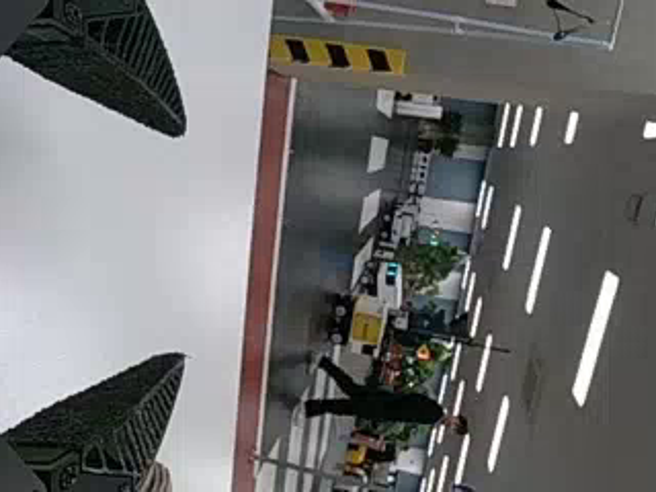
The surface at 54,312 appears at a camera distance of 11.7in.
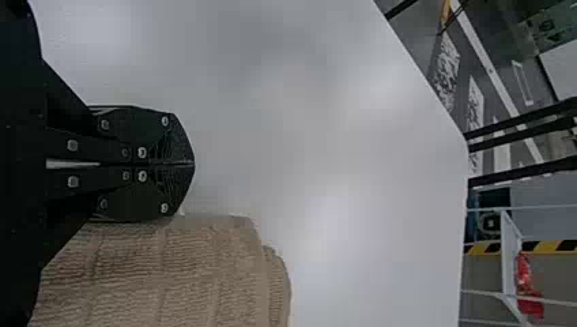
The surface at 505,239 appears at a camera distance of 63.7in.
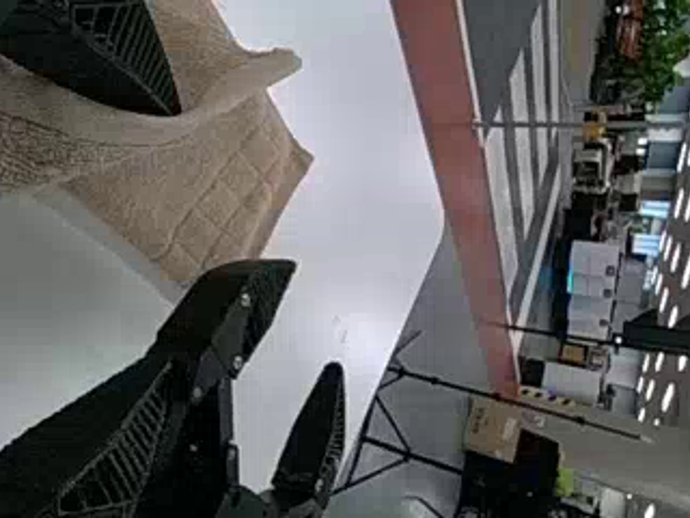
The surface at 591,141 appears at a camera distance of 304.2in.
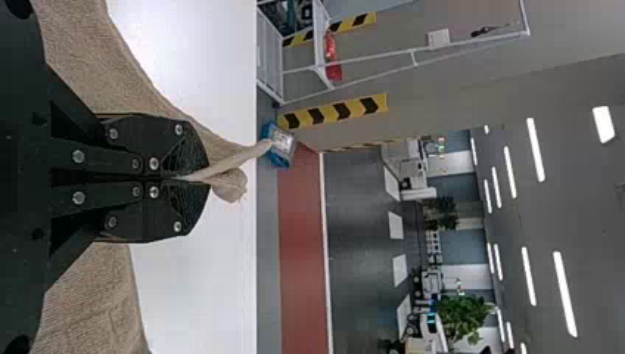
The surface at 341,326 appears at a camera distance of 128.2in.
